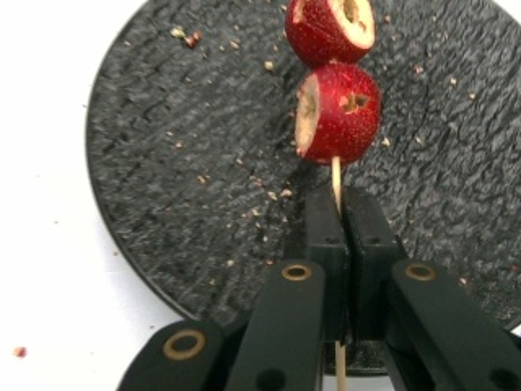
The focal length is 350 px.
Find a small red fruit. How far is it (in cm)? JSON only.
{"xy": [337, 111], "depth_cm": 9.5}
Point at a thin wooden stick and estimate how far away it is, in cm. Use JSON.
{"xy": [341, 352], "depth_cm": 8.7}
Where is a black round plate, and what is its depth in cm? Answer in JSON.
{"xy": [472, 168], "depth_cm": 15.6}
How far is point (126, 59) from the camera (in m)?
0.150
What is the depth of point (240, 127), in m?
0.154
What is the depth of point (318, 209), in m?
0.093
